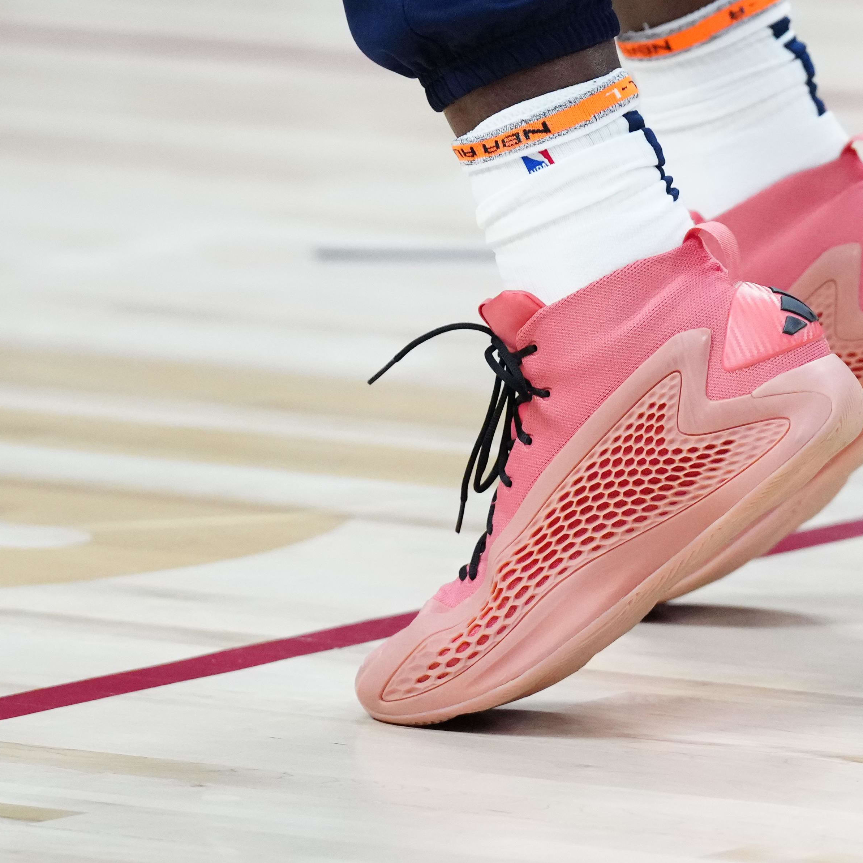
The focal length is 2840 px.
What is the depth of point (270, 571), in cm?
182.5
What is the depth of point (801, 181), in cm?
176.4
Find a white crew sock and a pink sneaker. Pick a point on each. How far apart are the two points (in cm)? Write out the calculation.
White crew sock: pixel (571, 186), depth ≈ 153.2 cm
Pink sneaker: pixel (613, 469), depth ≈ 153.5 cm
Gap across the image ≈ 15.4 cm
Depth gap = 153.5 − 153.2 = 0.3 cm
Distance = √(gap across the image² + depth gap²) = √(15.4² + 0.3²) = 15.4 cm
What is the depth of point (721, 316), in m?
1.539
